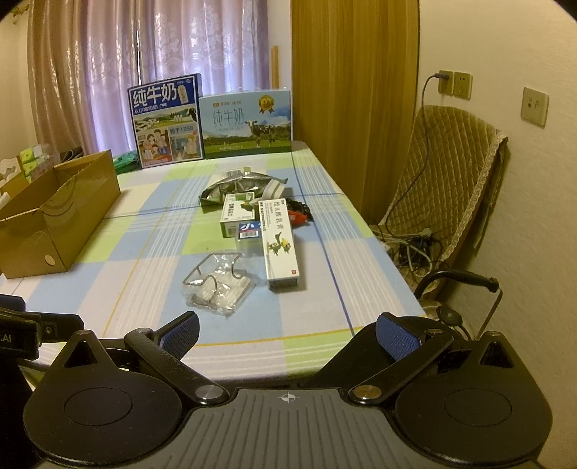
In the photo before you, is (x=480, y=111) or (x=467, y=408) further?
(x=480, y=111)

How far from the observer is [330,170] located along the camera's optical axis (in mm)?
1036

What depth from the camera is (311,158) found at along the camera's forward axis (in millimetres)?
777

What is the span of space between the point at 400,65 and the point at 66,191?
3.700ft

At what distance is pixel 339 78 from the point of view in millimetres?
821

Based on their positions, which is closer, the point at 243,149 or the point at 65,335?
the point at 65,335

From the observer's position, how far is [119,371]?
5.6 cm

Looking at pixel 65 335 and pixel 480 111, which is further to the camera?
pixel 480 111

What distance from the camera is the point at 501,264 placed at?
2.024 feet

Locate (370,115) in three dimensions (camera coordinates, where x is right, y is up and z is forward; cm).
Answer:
(31.9, 51.6, 92.1)

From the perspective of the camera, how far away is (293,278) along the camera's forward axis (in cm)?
32.9

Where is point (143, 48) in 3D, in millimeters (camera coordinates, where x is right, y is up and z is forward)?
(-918, 1274, 1169)

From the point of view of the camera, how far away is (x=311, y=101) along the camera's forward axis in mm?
864

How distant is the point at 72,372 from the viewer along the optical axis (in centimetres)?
5.0

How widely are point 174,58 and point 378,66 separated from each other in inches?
50.58

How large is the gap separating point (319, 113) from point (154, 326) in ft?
2.908

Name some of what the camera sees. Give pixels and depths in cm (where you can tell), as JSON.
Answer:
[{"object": "cardboard box", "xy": [54, 216]}, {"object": "bench", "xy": [144, 260], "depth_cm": 40.0}]

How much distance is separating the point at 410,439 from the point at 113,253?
0.508m
